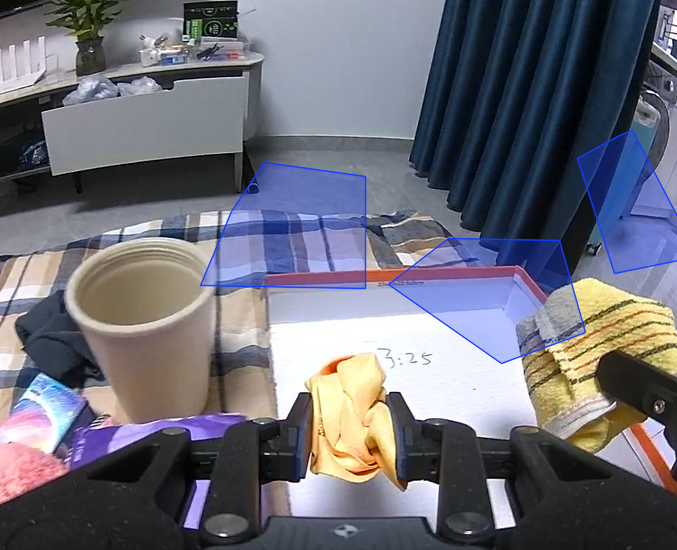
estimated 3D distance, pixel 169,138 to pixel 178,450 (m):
0.968
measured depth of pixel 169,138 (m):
0.891
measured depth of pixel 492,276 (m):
0.300
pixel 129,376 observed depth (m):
0.174
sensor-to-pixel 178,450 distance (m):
0.081
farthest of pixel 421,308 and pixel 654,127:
pixel 654,127
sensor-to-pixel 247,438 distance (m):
0.090
